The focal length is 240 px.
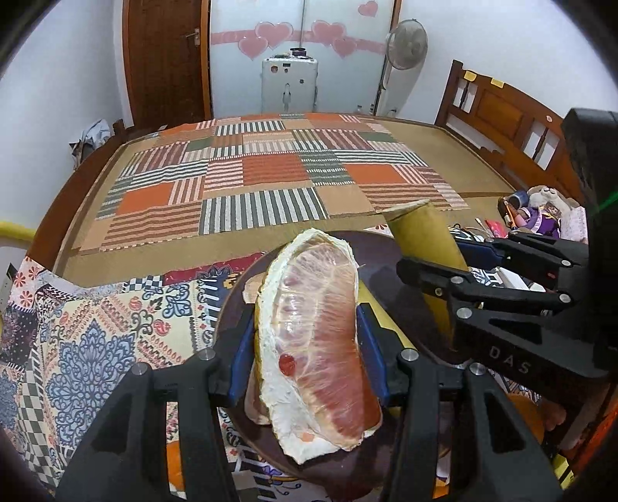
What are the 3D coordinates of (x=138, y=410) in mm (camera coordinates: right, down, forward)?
(-50, 47, 43)

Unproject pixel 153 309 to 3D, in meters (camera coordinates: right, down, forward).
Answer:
(-0.133, 0.051, 0.166)

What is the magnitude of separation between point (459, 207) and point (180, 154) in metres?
0.958

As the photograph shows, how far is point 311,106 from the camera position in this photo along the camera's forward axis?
1412 millimetres

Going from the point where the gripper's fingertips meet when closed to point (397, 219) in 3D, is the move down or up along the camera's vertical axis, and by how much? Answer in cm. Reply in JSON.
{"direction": "up", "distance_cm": 5.3}

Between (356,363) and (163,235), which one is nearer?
(356,363)

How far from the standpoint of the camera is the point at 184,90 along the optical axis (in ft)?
5.617

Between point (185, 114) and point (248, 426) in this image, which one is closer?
point (248, 426)

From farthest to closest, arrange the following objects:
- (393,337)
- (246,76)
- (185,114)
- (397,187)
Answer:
1. (185,114)
2. (246,76)
3. (397,187)
4. (393,337)

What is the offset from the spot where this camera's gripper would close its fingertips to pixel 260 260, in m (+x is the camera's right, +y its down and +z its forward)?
(-0.038, -0.026, 0.049)

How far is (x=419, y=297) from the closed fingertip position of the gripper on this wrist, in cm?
9.9

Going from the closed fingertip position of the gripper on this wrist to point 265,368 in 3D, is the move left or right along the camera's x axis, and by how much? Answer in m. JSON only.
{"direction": "left", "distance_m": 0.018}

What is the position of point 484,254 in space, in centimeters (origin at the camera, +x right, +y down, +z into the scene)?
(11.6, 0.4, 12.7)

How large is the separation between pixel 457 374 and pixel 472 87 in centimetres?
160.5

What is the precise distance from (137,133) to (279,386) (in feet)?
9.271

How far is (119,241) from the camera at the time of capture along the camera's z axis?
1.424 feet

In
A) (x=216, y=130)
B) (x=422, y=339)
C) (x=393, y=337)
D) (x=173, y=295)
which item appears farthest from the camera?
(x=216, y=130)

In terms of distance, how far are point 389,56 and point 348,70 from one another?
0.528 metres

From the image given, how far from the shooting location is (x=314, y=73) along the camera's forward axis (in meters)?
1.225

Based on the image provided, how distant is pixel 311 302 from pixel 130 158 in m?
1.015

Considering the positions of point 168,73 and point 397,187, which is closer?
point 397,187

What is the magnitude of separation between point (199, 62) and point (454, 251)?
8.335ft

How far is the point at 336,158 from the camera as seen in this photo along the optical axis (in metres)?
0.729

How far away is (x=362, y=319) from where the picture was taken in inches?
3.97

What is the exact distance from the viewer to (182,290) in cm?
18.3

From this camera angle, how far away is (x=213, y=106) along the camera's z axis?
1.523 metres

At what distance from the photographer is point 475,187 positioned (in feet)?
2.478
